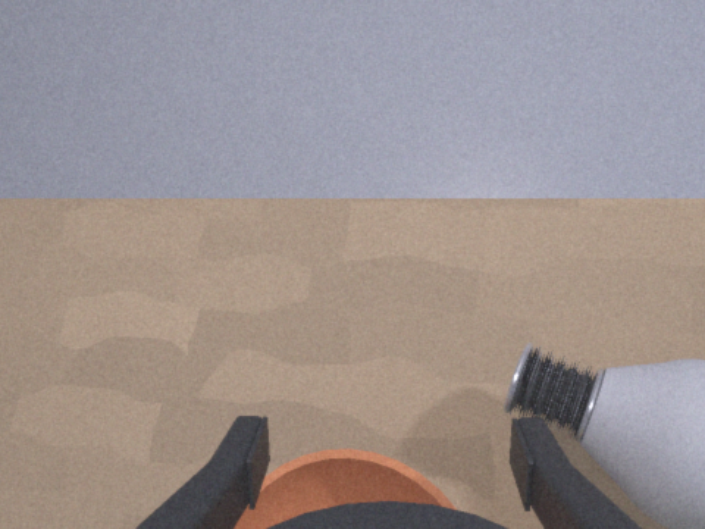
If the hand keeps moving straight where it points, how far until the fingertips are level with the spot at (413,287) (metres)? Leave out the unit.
0.087
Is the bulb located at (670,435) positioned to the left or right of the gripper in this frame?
right
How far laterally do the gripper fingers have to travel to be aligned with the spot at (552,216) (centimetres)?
right by 6.5
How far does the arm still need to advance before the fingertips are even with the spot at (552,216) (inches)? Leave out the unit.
3.5
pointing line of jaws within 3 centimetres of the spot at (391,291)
Yes
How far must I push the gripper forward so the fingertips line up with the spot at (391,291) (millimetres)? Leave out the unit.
88
